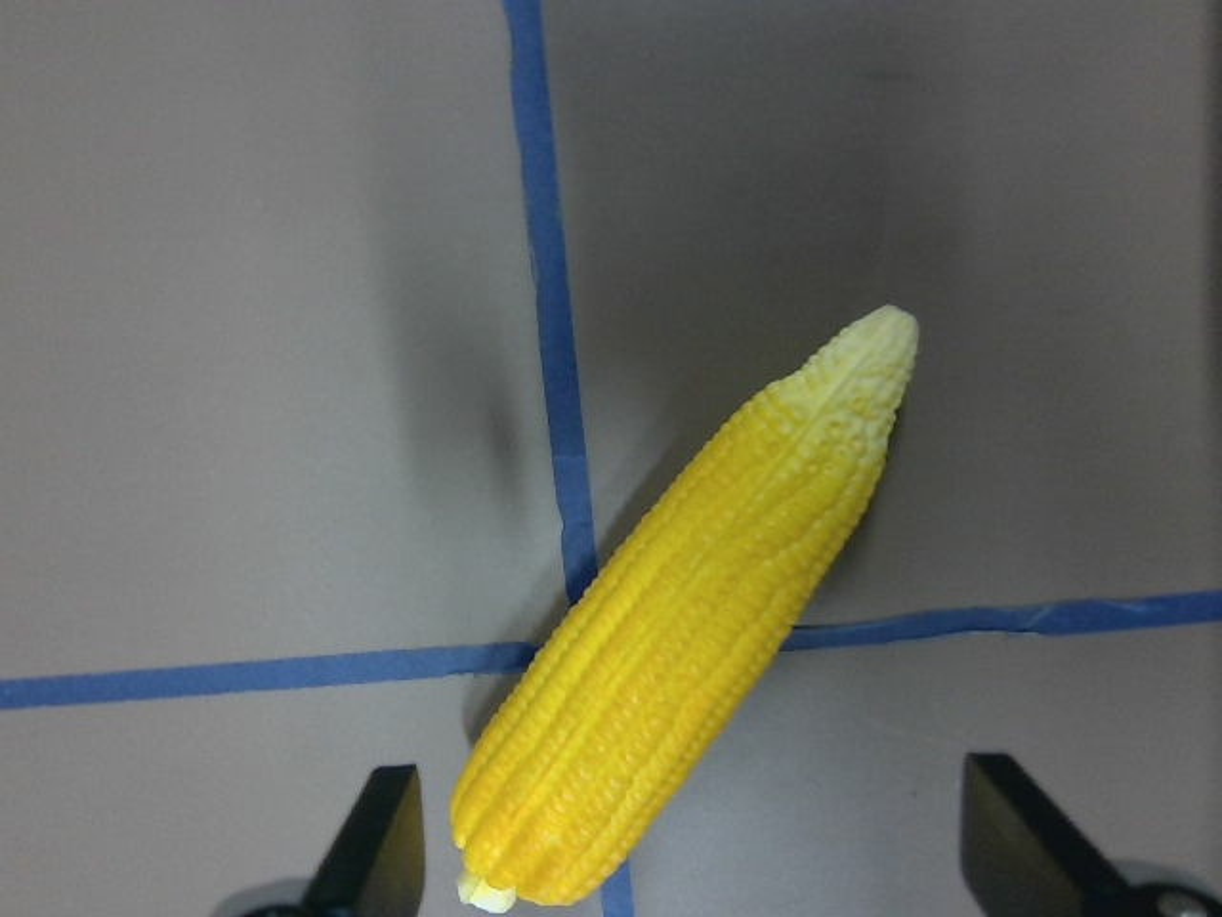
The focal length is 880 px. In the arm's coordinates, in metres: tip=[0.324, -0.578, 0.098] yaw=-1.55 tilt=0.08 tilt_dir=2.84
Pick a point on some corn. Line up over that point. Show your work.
Corn: at (638, 679)
Going straight down, the gripper lands at: (672, 647)
Gap right in the picture ≈ -0.009 m
Gap up in the picture ≈ -0.009 m
Picture right, in the arm's axes = (cos(yaw), sin(yaw)) = (cos(-1.55), sin(-1.55)) = (0.021, -1.000)
Picture up, in the arm's axes = (-sin(yaw), cos(yaw)) = (1.000, 0.021)
Move = gap right × picture right + gap up × picture up = -0.009 × (0.021, -1.000) + (-0.009) × (1.000, 0.021) = (-0.009, 0.009) m
Target = tip + move = (0.324, -0.578) + (-0.009, 0.009) = (0.315, -0.569) m
Length of the move = √((-0.009)² + 0.009²) = 0.013 m
Lined up before the move (within 0.02 m)? 0.013 < 0.02, so yes
